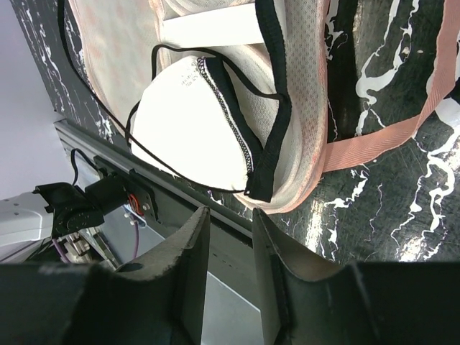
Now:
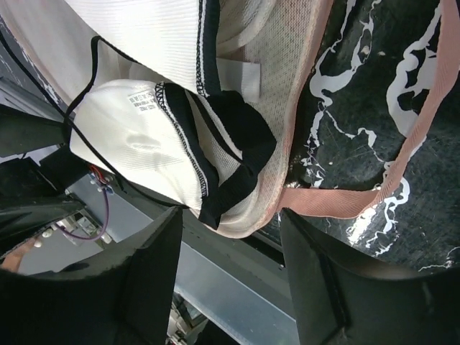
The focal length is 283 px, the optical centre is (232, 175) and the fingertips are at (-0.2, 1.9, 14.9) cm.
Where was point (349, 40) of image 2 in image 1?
[391, 44]
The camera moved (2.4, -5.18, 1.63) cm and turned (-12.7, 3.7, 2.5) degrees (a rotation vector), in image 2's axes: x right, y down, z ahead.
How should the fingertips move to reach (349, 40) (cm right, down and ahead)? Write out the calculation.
In image 1: (391, 44)
Lens distortion: small
Without the rotation = (391, 44) rotated by (12.7, -3.7, -2.5) degrees = (381, -43)
Parallax in y = -43 - 40 = -83 px
Pixels from centre = -43 - 175 = -218 px
Depth = (focal length * move down - pixels from centre * move ahead) / parallax = (283 * (-5.18) - (-218) * 1.63) / (-83) = (-1465.94 - (-355.34)) / (-83) = -1110.6 / (-83) = 13.4 cm
Right of the camera = (x - centre x) * depth / focal length = (349 - 232) * 13.4 / 283 = 5.5 cm
Down from the camera = (y - centre y) * depth / focal length = (40 - 175) * 13.4 / 283 = -6.4 cm
From the fingertips = (right, down, depth) - fingertips = (5.5, -6.4, 13.4) - (-0.2, 1.9, 14.9) = (5.7, -8.3, -1.5) cm
Between the fingers? no
